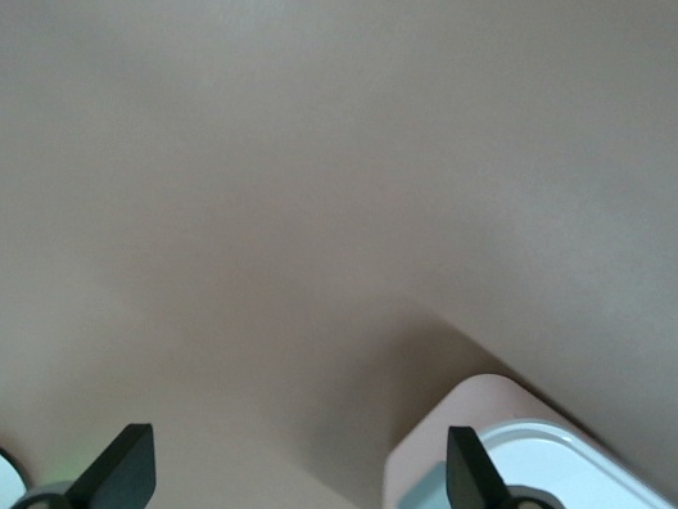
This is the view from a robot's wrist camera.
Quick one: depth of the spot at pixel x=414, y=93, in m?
It's 0.484 meters away.

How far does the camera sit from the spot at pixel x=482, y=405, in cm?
Close to 46.1 centimeters.

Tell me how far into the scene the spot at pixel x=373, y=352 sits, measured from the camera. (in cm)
Roughly 55.9 centimeters.

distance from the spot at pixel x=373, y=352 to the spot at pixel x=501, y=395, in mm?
It's about 145 millimeters.

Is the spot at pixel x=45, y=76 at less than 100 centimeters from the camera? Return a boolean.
true

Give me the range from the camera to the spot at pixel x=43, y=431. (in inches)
23.8 inches or so.

